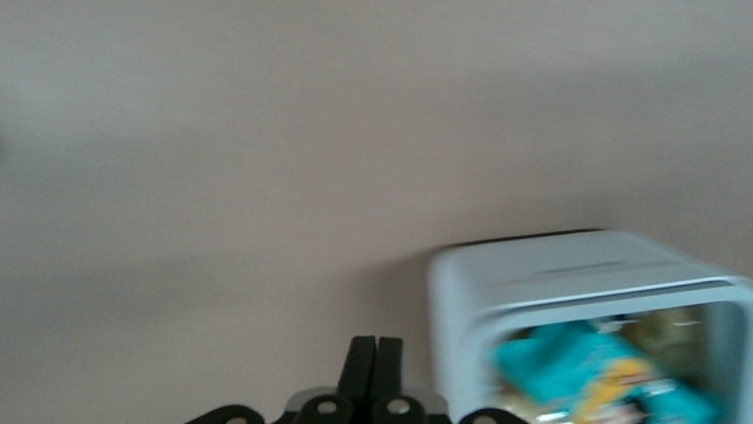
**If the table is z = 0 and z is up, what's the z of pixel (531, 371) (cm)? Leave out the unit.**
11.2

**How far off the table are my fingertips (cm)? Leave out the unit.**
18.0

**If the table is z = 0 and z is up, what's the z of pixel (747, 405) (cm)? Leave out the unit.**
13.1

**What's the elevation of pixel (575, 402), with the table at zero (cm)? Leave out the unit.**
11.6

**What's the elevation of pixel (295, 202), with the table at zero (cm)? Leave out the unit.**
0.0

